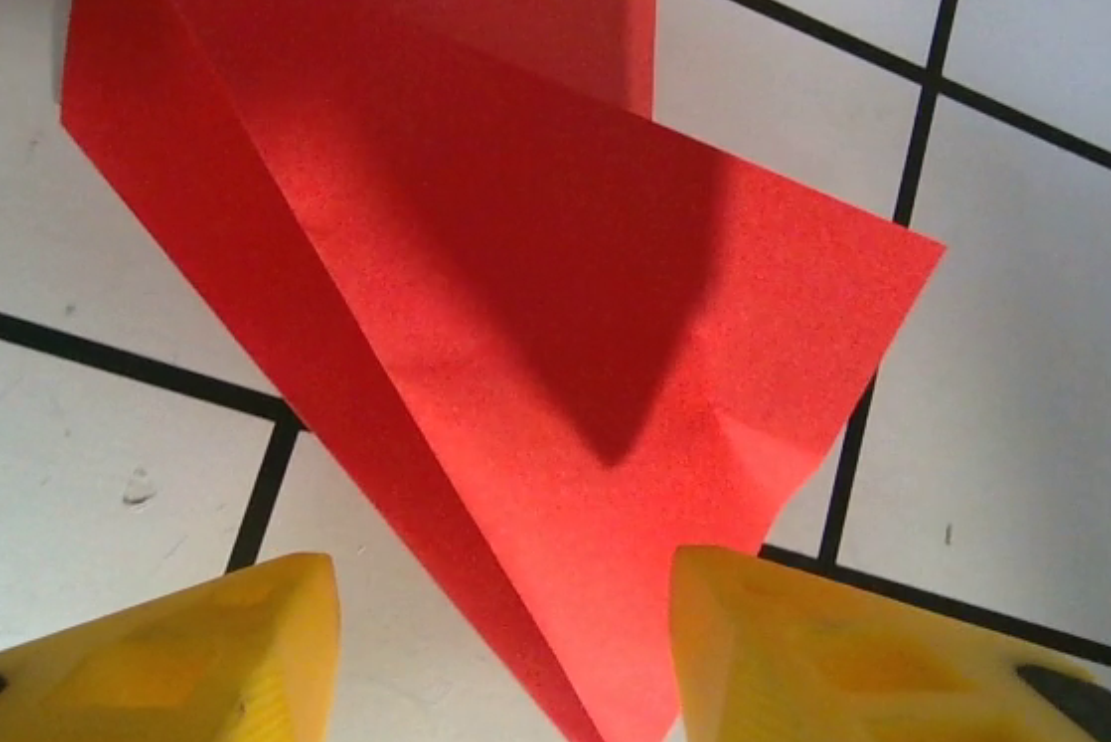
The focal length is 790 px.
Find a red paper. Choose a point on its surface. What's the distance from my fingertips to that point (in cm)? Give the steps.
Where the fingertips would meet: at (501, 594), depth ≈ 9.3 cm
Red paper: at (579, 337), depth ≈ 13.2 cm
Ahead = object depth - fingertip depth = 13.2 - 9.3 = 3.9 cm
Right of the fingertips ≈ 1.4 cm
Down from the fingertips ≈ -2.9 cm
Distance = √(ahead² + right² + down²) = √(3.9² + 1.4² + (-2.9)²) = 5.1 cm
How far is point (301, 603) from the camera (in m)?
0.08
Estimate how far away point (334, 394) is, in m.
0.13
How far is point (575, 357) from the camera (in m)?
0.13
